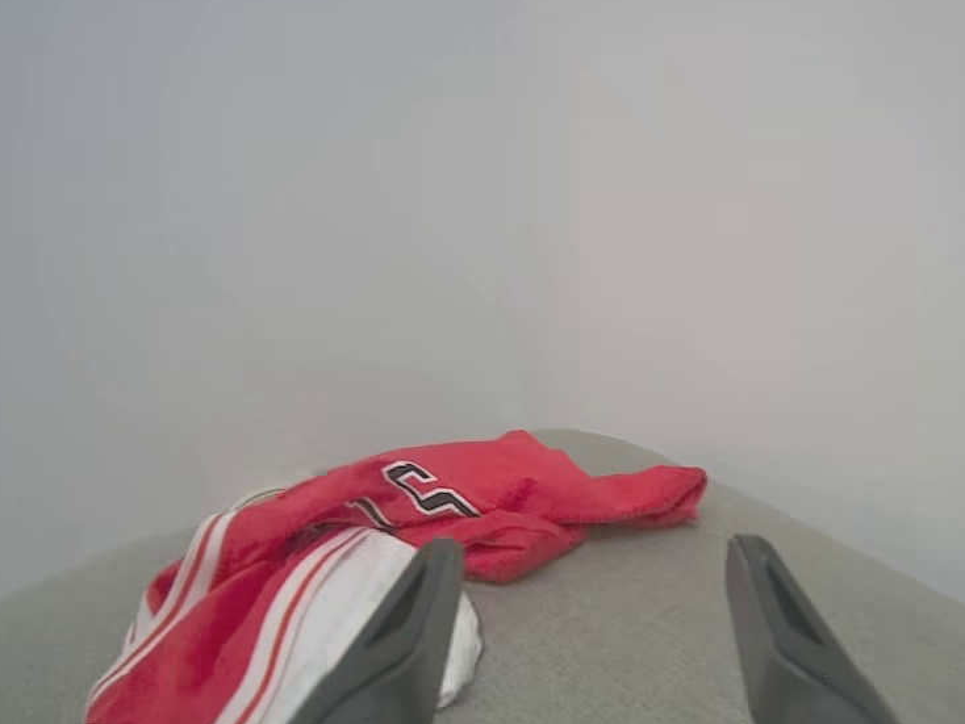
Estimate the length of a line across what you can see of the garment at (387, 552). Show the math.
True size: about 27.6 cm
Opposite edges: (86, 713), (566, 457)
Size in the image = sqrt((566 - 86)^2 + (713 - 457)^2) = 544 px
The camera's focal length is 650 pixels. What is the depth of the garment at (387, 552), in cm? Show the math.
Depth = focal length * true size / size in the image = 650 * 27.6 / 544 = 33.0 cm
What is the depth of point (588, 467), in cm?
52.2
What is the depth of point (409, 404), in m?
1.046
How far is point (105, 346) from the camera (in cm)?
78.8
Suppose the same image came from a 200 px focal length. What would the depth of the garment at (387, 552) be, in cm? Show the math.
Depth = focal length * true size / size in the image = 200 * 27.6 / 544 = 10.1 cm
